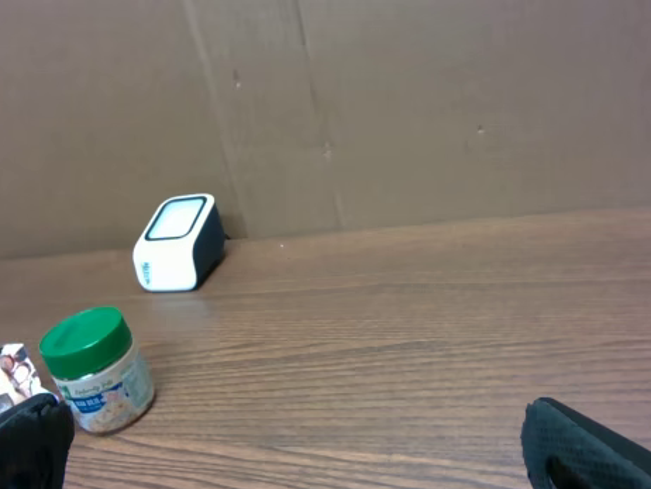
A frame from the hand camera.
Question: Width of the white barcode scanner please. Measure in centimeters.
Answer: About 12.0 cm

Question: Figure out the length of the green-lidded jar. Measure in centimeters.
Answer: About 10.0 cm

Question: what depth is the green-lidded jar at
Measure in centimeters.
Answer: About 34.9 cm

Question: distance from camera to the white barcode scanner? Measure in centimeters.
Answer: About 56.1 cm

